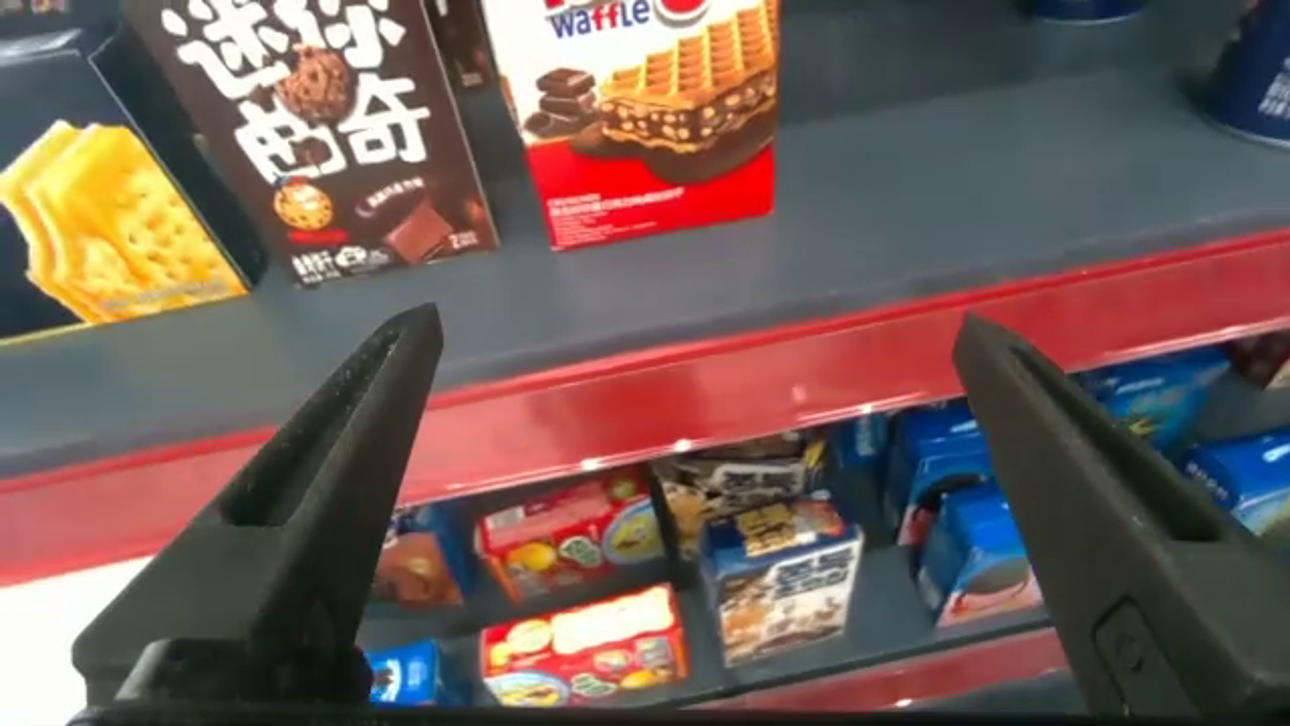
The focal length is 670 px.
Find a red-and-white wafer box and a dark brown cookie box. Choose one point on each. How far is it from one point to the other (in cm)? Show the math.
Red-and-white wafer box: pixel (654, 101), depth ~ 24.4 cm
Dark brown cookie box: pixel (323, 122), depth ~ 23.9 cm
Gap across the image ~ 12.0 cm
Depth gap = 24.4 - 23.9 = 0.5 cm
Distance = sqrt(gap across the image**2 + depth gap**2) = sqrt(12.0**2 + 0.5**2) = 12.0 cm
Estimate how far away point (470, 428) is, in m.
0.24
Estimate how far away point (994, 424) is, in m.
0.11
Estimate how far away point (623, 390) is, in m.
0.24
